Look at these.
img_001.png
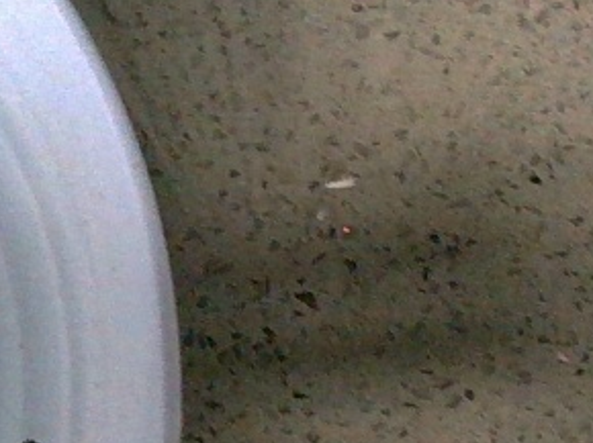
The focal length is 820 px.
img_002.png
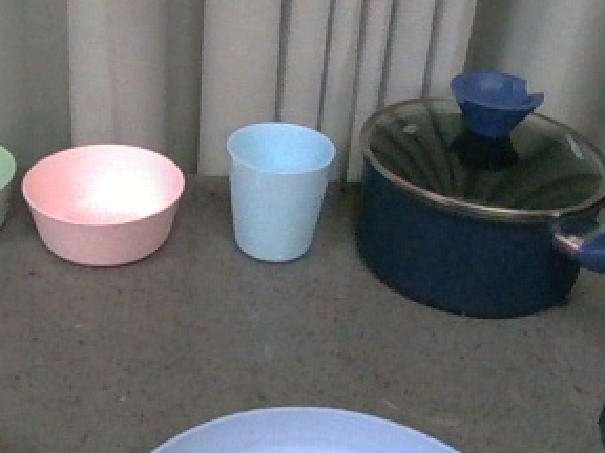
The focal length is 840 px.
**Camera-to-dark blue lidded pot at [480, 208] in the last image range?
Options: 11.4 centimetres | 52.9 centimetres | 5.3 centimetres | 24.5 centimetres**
52.9 centimetres

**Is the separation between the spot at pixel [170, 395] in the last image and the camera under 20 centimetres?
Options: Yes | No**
No

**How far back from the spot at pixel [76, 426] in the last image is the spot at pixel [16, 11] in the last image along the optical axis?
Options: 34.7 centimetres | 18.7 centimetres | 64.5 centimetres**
18.7 centimetres

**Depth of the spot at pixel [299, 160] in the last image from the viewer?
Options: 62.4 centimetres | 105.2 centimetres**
62.4 centimetres

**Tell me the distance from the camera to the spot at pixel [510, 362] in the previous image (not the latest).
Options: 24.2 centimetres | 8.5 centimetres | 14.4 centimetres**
14.4 centimetres

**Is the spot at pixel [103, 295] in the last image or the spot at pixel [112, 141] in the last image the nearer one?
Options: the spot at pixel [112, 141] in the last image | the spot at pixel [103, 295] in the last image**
the spot at pixel [103, 295] in the last image

